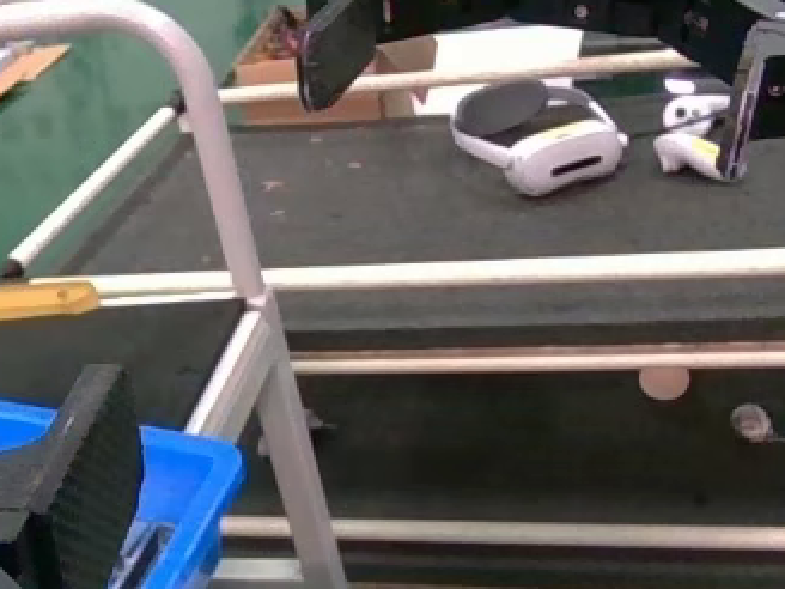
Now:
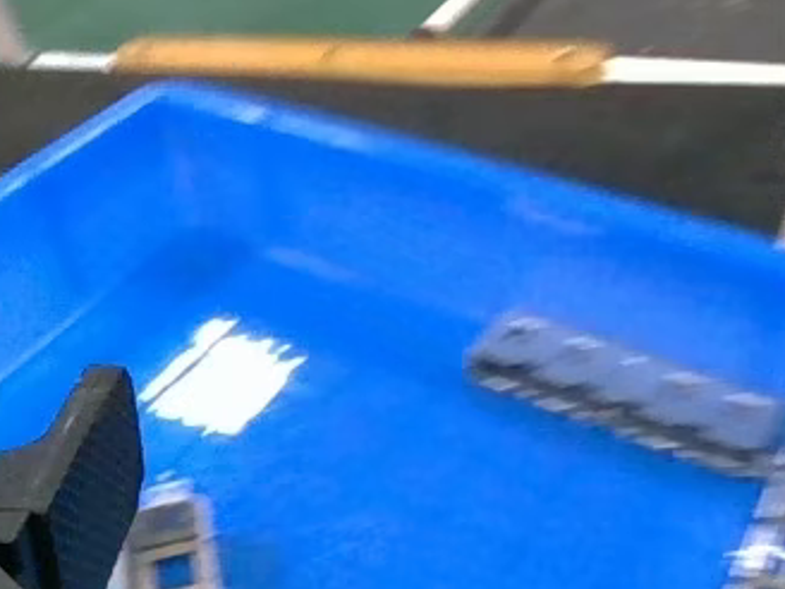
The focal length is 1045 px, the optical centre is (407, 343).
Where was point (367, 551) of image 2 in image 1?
out of view
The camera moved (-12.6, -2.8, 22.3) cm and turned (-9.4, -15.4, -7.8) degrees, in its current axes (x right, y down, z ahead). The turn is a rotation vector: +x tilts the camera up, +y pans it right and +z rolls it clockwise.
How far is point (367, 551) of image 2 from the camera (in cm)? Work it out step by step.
In image 1: out of view, so can't triangulate
Estimated depth ≈ 35.2 cm
